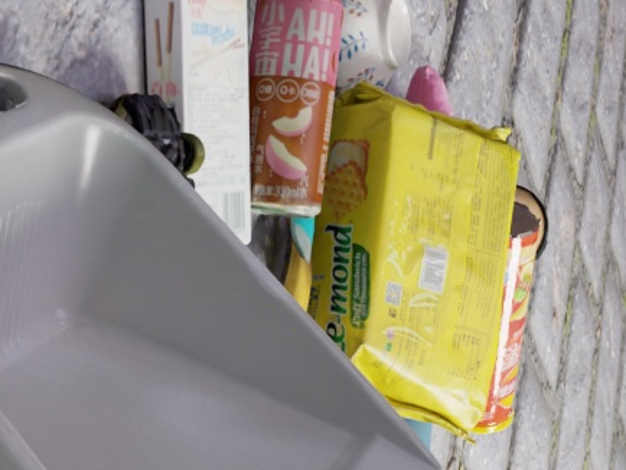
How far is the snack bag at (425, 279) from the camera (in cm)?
95.7
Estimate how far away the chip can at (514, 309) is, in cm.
121.2
